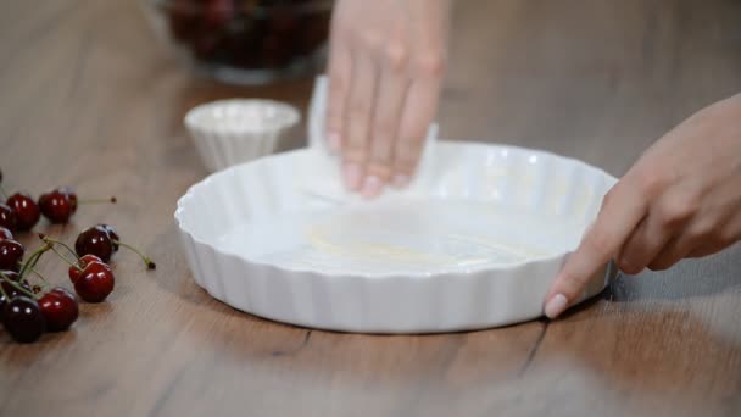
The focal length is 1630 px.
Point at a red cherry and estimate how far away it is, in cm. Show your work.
Position in the image: (59, 309)
Opposite edges: (56, 287), (62, 331)
Apparent size = sqrt((62 - 56)^2 + (331 - 287)^2) = 44 px
Physical size ≈ 2.3 cm
Depth = focal length * physical size / apparent size = 1630 * 2.3 / 44 = 85.2 cm
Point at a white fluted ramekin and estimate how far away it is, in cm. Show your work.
Position in the image: (239, 129)
Opposite edges: (193, 138), (300, 117)
Apparent size = sqrt((300 - 193)^2 + (138 - 117)^2) = 109 px
Physical size ≈ 7.4 cm
Depth = focal length * physical size / apparent size = 1630 * 7.4 / 109 = 110.7 cm
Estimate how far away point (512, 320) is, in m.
0.850
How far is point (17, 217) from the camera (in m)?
0.974
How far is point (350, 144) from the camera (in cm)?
102.9
